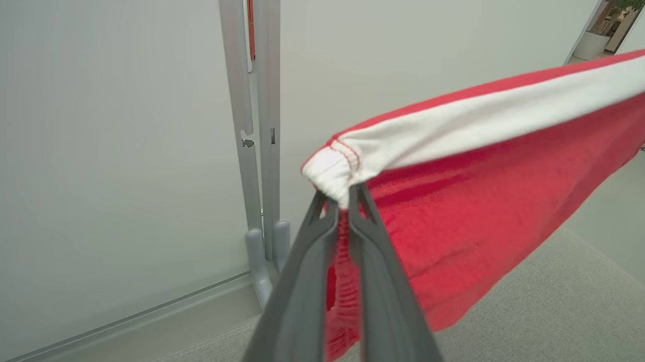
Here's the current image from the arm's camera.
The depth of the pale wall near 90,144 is 390 mm.
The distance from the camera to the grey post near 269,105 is 466 mm.
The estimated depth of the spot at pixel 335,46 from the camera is 442 mm.
